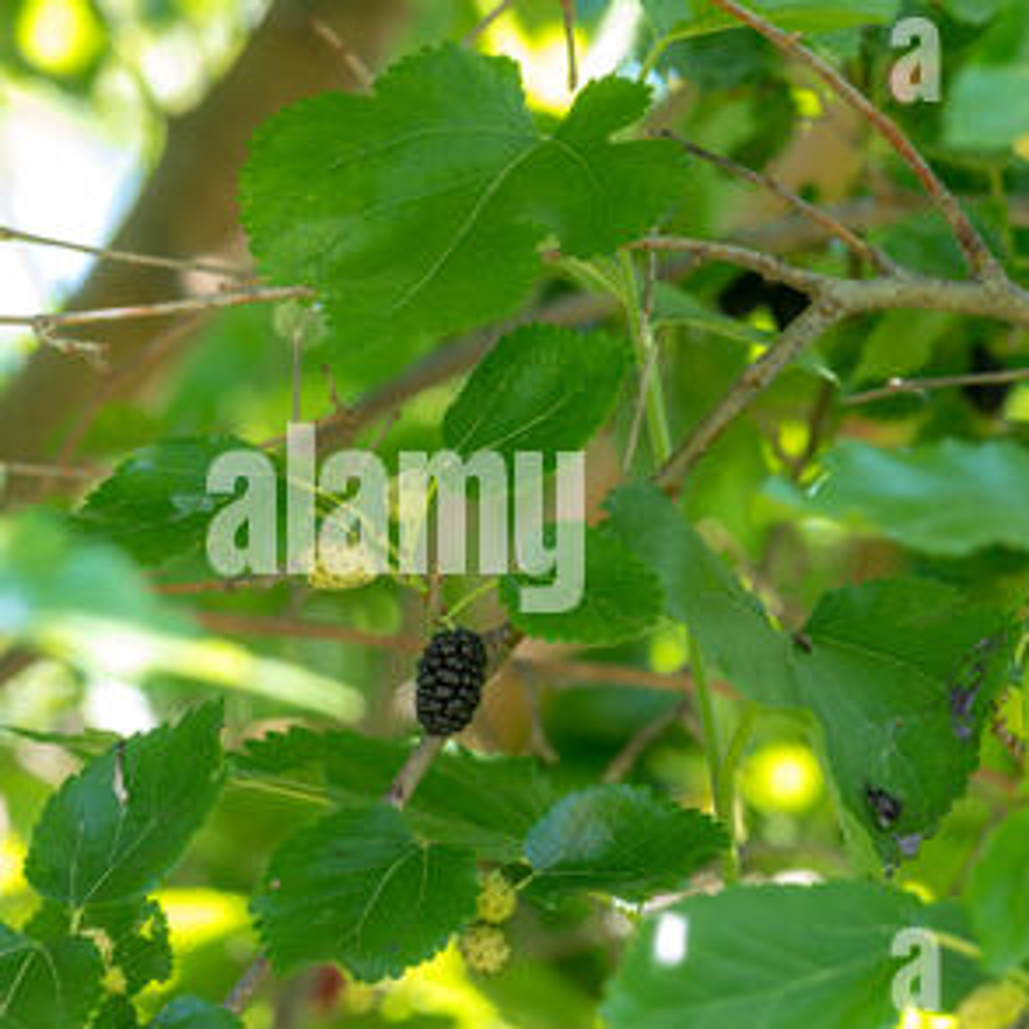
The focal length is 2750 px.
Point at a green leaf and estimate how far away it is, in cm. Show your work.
Position in the image: (446, 190)
Edges: (243, 218), (680, 155)
Size in the image = sqrt((680 - 243)^2 + (218 - 155)^2) = 442 px
Actual size ≈ 9.1 cm
Depth = focal length * actual size / size in the image = 2750 * 9.1 / 442 = 56.6 cm
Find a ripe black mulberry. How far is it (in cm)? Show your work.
Position in the image: (449, 680)
Edges: (439, 733), (463, 631)
Size in the image = sqrt((463 - 439)^2 + (733 - 631)^2) = 105 px
Actual size ≈ 2.1 cm
Depth = focal length * actual size / size in the image = 2750 * 2.1 / 105 = 55.0 cm
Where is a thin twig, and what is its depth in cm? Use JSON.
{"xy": [47, 320], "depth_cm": 58.0}
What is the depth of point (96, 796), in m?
0.543
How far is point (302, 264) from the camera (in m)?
0.566
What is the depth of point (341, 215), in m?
0.563
